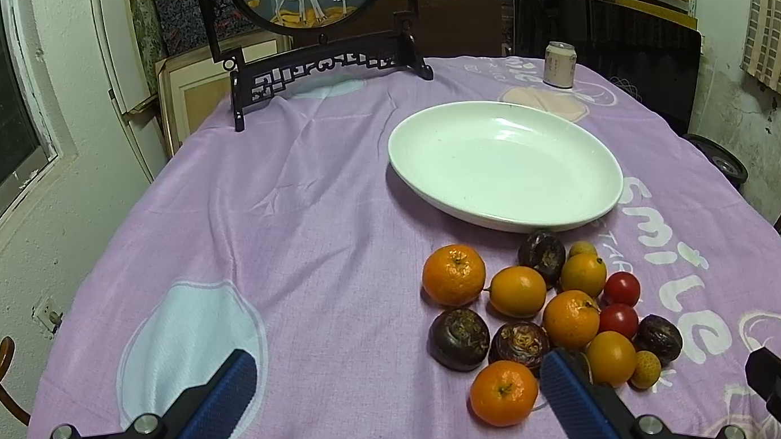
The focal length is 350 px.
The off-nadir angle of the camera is 51 degrees.
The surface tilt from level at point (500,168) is 1 degree.
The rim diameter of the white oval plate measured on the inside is 9.7 inches.
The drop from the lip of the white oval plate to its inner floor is 1.1 inches.
